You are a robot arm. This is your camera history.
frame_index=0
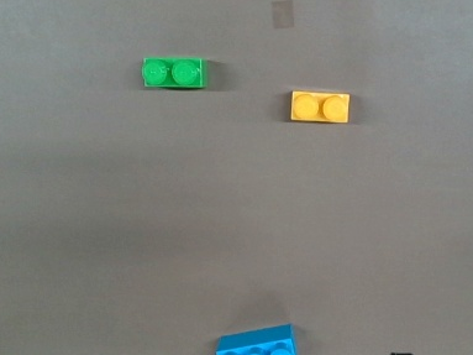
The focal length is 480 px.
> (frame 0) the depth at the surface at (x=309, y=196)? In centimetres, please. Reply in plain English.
Close to 57.5 cm.
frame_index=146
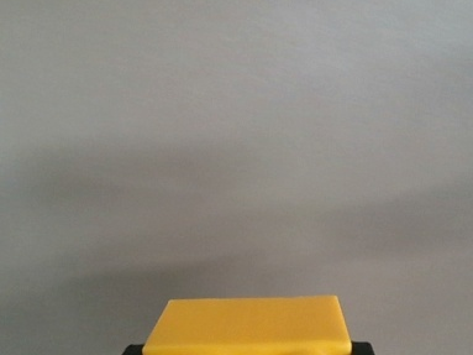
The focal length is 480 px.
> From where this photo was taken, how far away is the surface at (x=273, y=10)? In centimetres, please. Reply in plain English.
28.6 cm or so.
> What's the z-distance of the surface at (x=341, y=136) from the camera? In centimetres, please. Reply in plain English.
29.9 cm from the camera.
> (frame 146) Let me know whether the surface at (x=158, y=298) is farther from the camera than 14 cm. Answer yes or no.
yes
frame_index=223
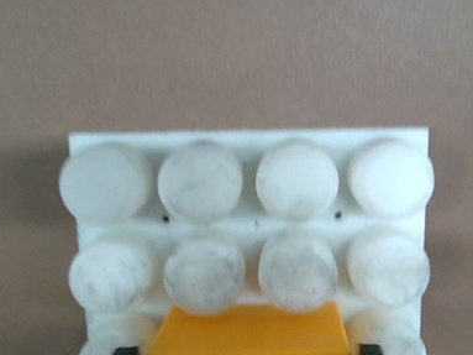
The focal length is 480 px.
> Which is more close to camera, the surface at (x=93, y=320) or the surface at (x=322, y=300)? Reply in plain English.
The surface at (x=322, y=300) is the nearer one.
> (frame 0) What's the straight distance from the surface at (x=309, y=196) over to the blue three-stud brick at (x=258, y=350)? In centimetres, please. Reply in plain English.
Estimated: 19.9 cm.
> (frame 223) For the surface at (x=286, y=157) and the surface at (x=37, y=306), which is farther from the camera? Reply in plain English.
The surface at (x=37, y=306) is more distant.
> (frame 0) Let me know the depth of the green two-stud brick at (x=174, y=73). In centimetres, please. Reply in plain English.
51.4 cm.
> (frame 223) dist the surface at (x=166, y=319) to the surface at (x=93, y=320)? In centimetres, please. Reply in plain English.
I'd say 3.5 cm.
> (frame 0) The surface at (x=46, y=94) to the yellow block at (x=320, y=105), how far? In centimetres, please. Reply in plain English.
The distance is about 32.1 cm.
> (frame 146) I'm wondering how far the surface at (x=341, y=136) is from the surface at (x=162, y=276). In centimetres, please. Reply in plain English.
Just about 14.4 cm.
